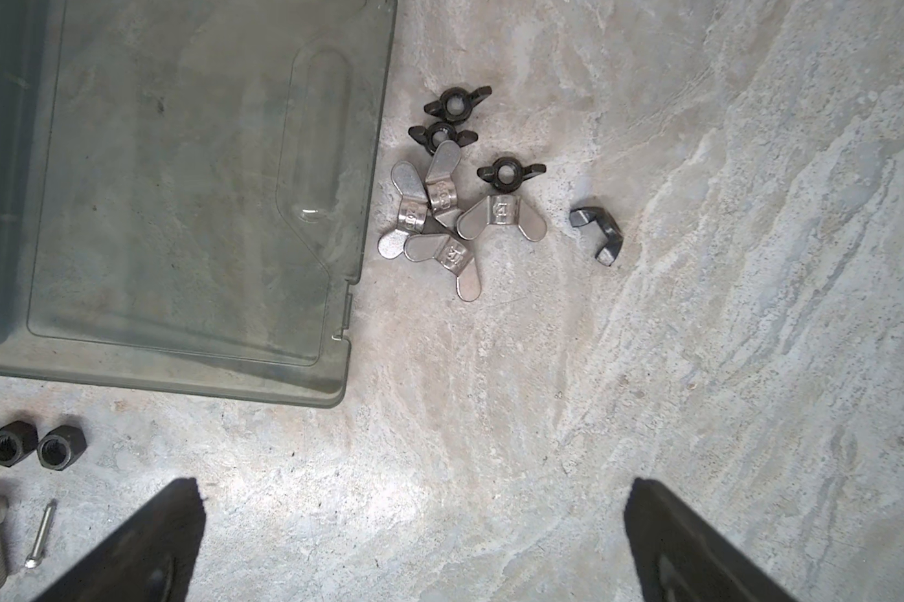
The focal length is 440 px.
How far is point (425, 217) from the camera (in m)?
0.256
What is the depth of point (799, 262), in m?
0.273
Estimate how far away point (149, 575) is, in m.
0.075
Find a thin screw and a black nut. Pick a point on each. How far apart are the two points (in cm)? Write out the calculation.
Thin screw: pixel (46, 521), depth ≈ 27.0 cm
Black nut: pixel (63, 443), depth ≈ 25.9 cm
Offset in the image plane ≈ 5.4 cm
Depth offset = 27.0 - 25.9 = 1.1 cm
Total distance = √(offset in the image plane² + depth offset²) = √(5.4² + 1.1²) = 5.5 cm
